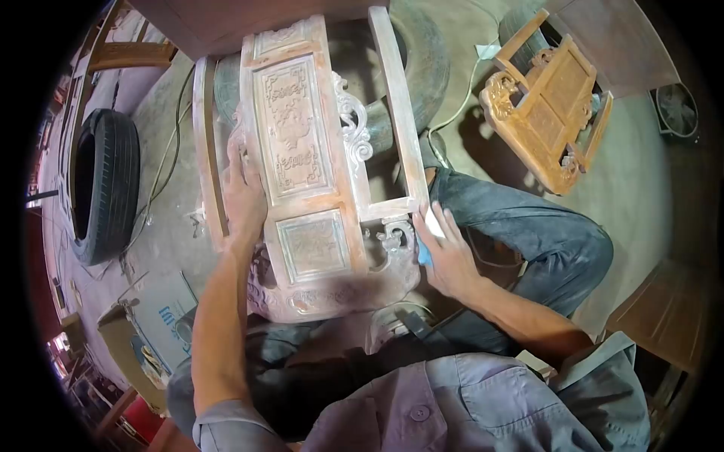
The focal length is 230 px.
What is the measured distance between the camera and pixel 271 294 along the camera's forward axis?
1.297 feet

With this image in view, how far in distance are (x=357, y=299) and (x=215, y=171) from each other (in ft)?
1.215

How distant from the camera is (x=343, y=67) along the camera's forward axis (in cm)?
52.6

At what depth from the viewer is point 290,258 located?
1.300 feet

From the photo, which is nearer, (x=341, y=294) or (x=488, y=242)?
(x=341, y=294)

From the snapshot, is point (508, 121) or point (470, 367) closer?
point (470, 367)

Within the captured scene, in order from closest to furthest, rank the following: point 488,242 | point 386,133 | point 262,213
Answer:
1. point 262,213
2. point 386,133
3. point 488,242

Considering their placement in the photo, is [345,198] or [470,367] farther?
[345,198]

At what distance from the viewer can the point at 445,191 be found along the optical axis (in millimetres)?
475

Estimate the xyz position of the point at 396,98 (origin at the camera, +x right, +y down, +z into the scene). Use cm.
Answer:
(2.7, -22.8, 35.2)

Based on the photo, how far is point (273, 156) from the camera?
0.357 metres

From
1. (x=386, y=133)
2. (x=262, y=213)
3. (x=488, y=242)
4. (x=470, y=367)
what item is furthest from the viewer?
(x=488, y=242)

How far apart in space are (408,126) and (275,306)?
413 mm

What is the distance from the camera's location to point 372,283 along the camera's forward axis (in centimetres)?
40.2

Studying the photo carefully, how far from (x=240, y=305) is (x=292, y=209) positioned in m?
0.189

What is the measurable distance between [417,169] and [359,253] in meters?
0.174

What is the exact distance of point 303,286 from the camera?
1.302 feet

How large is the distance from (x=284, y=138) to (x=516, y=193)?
1.480ft

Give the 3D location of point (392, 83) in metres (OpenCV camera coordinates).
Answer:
(0.021, -0.255, 0.342)

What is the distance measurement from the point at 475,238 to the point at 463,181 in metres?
0.239

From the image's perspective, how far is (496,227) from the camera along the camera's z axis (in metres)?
0.421

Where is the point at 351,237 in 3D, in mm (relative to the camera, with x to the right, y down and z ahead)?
(-49, 11, 389)

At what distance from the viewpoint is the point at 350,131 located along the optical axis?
14.02 inches
